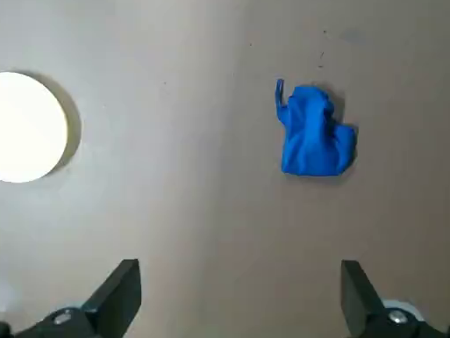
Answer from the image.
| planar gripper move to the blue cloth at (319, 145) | Right: 100 mm, up: 8 mm |
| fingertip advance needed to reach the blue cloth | 392 mm |
